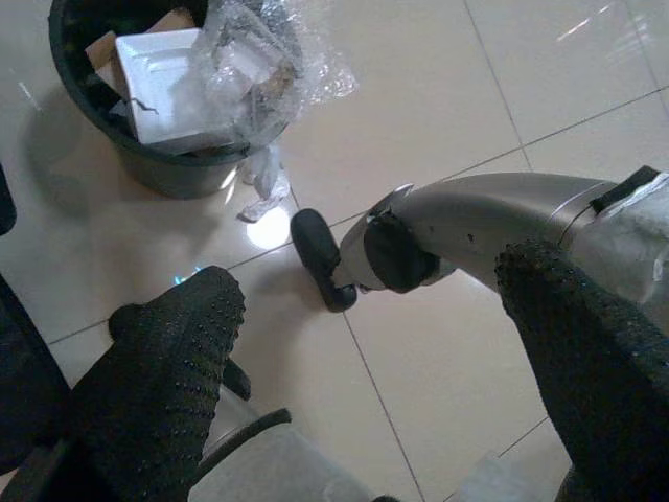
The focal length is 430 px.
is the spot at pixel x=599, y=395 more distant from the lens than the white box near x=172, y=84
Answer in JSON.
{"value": false}
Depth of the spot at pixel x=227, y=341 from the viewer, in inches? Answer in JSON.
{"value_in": 3.7}
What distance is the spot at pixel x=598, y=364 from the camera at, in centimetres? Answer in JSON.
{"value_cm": 6.7}
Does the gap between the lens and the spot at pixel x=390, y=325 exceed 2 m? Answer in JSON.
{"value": false}
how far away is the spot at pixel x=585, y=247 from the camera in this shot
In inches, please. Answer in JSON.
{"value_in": 8.1}
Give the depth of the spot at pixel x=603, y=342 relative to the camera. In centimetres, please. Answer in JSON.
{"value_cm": 6.6}
